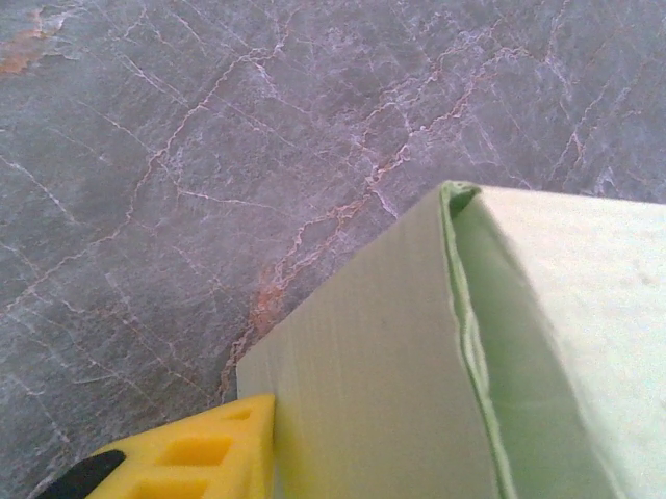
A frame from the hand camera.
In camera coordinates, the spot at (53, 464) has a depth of 10.2 centimeters.
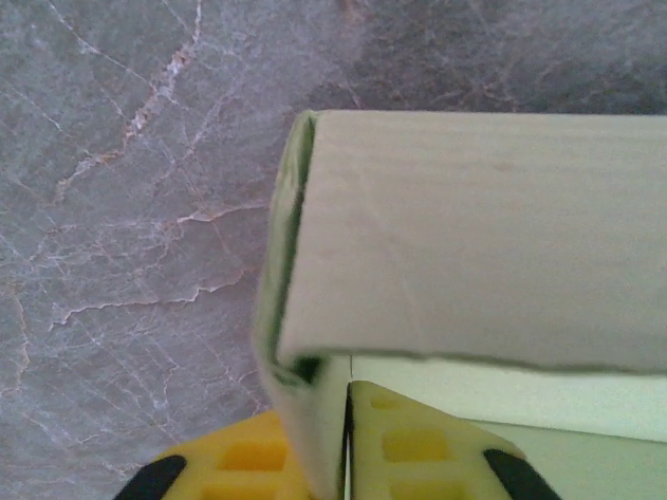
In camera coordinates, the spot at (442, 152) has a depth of 6.3 centimeters.
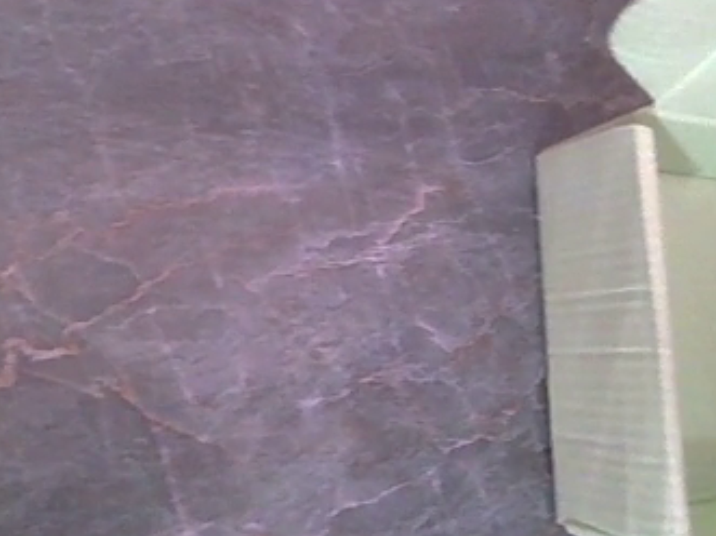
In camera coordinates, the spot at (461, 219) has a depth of 22.8 centimeters.
